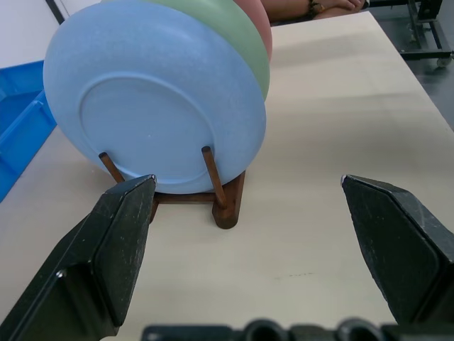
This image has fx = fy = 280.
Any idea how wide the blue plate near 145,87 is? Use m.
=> 0.168 m wide.
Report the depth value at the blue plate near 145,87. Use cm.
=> Close to 18.4 cm.
